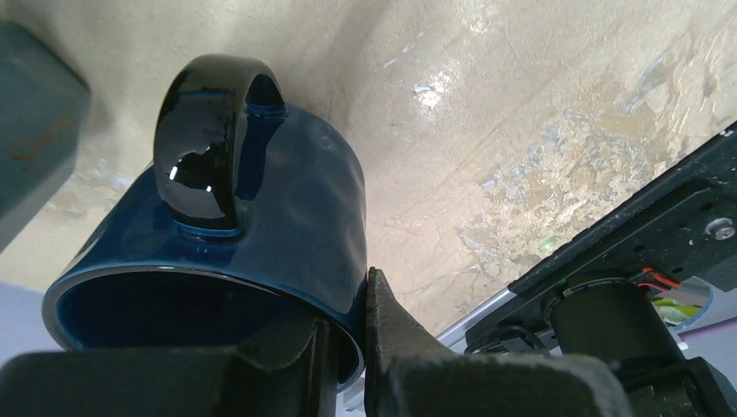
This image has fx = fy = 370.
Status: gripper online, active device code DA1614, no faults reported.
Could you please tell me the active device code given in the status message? DA1614
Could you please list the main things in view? A mug, part of a grey-blue object, gripper fingers and black equipment
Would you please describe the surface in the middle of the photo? It is a pale, worn surface with scuffed and peeling patches.
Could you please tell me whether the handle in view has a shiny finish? Yes, the handle is glossy and reflects the light.
The point at (x=34, y=116): less than 300 millimeters from camera? Return a boolean. true
Of the two, the mug @ (x=287, y=217) and the table @ (x=539, y=112), which one is farther back? the table
Estimate the true distance between the point at (x=684, y=310) and the table @ (x=539, y=112). A rough figure will do. ~222 millimeters
